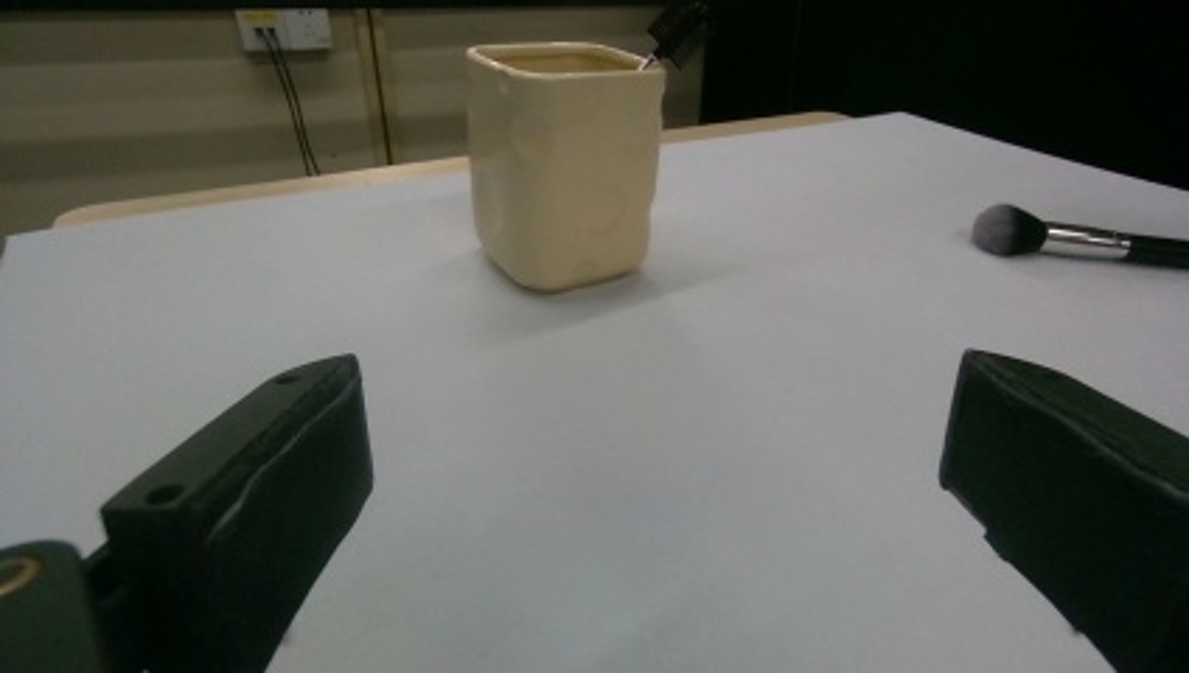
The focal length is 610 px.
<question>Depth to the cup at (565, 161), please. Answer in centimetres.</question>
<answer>27.6 cm</answer>
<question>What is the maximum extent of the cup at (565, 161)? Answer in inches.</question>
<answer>5.3 in</answer>
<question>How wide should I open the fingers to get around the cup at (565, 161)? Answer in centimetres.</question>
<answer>9.4 cm</answer>
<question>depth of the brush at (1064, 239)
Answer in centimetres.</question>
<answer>38.1 cm</answer>
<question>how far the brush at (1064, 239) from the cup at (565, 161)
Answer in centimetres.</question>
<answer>32.8 cm</answer>
